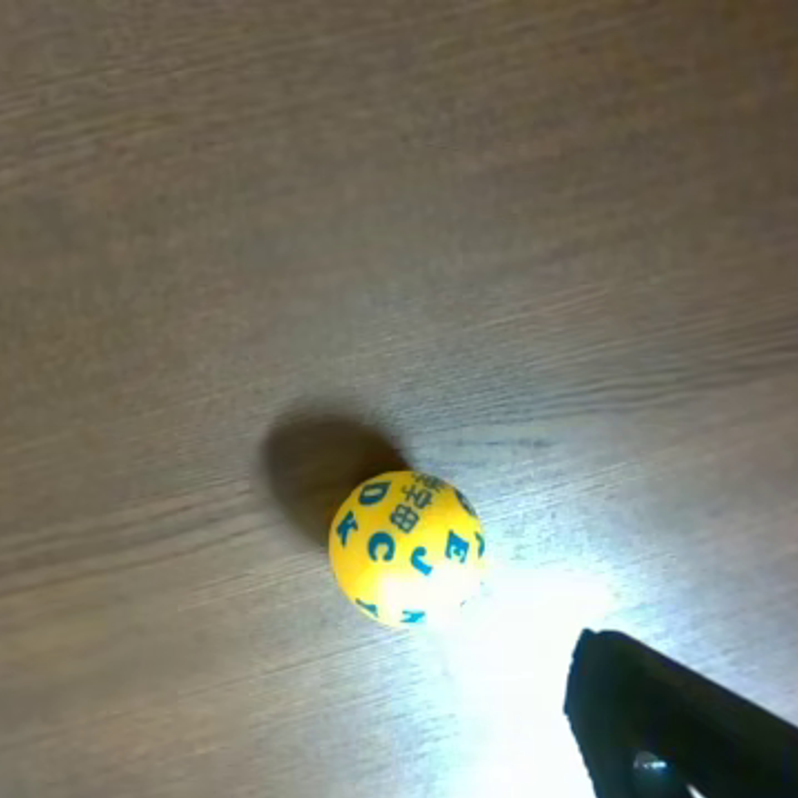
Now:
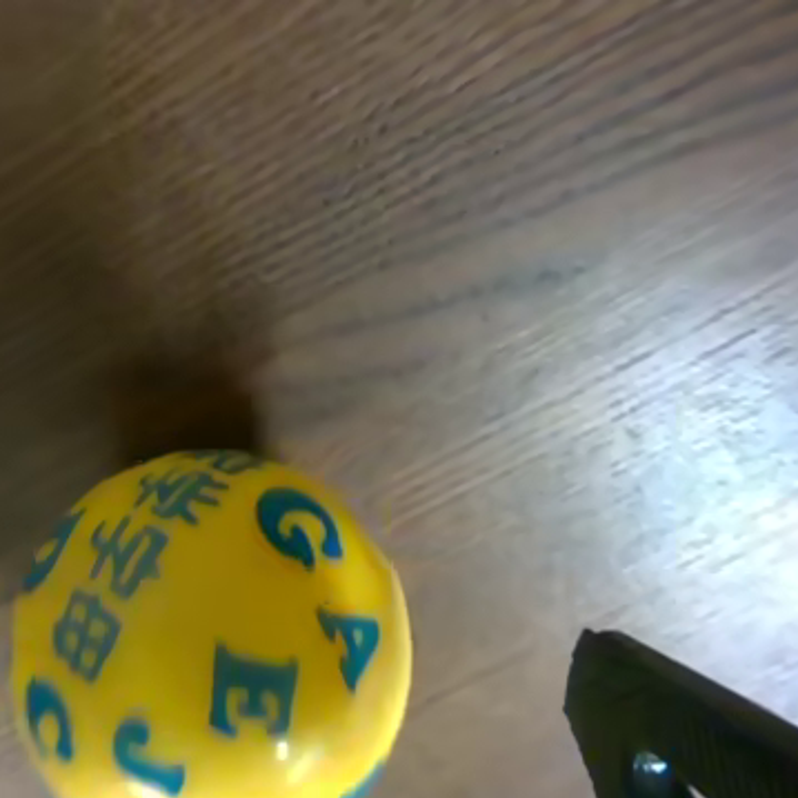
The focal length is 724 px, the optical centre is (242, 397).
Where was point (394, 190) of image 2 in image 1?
[495, 395]
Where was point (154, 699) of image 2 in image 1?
[427, 543]
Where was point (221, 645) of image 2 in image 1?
[449, 531]
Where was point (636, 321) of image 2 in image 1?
[564, 469]
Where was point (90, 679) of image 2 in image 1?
[406, 532]
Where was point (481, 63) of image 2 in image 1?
[536, 360]
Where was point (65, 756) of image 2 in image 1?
[386, 560]
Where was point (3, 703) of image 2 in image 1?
[253, 577]
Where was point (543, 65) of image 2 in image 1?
[556, 367]
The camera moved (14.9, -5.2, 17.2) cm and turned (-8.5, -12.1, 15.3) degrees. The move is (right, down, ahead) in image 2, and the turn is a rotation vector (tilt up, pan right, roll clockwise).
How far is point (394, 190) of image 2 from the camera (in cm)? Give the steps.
Same point in image 1: (495, 395)
Lens distortion: small
With the camera's turn undone = (495, 395) rotated by (8.5, 12.1, -15.3) degrees = (662, 184)
Shift in x = 662 - 394 = 268 px
Pixels from centre = 662 - 242 = 420 px
Depth = (focal length * move right - pixels from centre * move ahead) / shift = (724 * 14.9 - 420 * 17.2) / 268 = (10787.6 - 7224) / 268 = 3563.6 / 268 = 13.3 cm
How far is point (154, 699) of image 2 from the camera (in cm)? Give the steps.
Same point in image 1: (427, 543)
Lens distortion: small
With the camera's turn undone = (427, 543) rotated by (8.5, 12.1, -15.3) degrees = (617, 363)
Shift in x = 617 - 154 = 463 px
Pixels from centre = 617 - 242 = 375 px
Depth = (focal length * move right - pixels from centre * move ahead) / shift = (724 * 14.9 - 375 * 17.2) / 463 = (10787.6 - 6450) / 463 = 4337.6 / 463 = 9.4 cm
